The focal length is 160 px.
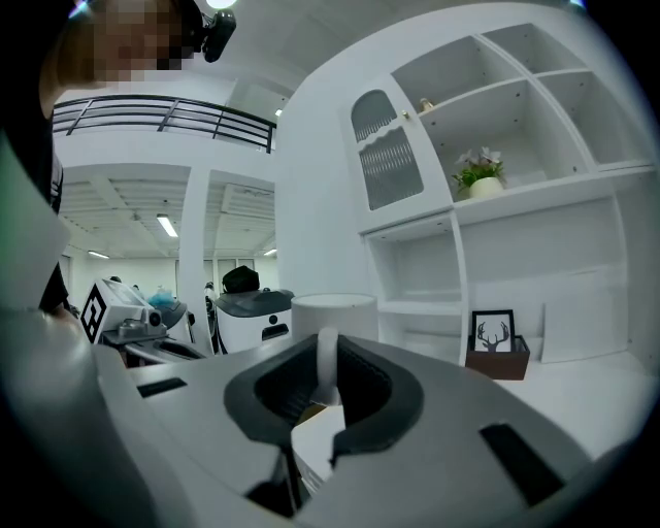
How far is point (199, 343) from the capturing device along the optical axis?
3.482 ft

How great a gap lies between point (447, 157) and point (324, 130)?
105.6 centimetres

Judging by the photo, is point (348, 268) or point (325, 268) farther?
point (325, 268)

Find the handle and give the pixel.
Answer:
(327,356)

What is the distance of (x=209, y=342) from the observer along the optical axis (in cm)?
113.2

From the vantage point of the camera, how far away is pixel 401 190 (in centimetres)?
40.7

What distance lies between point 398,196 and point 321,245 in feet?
2.443

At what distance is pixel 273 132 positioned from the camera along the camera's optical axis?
6.936ft

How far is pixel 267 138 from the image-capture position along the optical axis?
201.5cm

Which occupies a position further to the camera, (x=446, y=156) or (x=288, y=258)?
(x=288, y=258)

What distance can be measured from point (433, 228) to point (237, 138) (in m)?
2.775

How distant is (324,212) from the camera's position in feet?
3.525

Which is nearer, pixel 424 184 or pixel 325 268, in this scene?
pixel 424 184

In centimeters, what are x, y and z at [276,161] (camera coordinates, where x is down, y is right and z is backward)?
(-136.7, -73.6, -185.9)

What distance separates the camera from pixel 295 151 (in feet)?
4.744

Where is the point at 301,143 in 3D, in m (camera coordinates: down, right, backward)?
(-1.194, -0.295, -1.352)

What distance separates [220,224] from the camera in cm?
293.2

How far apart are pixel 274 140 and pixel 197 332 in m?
2.815
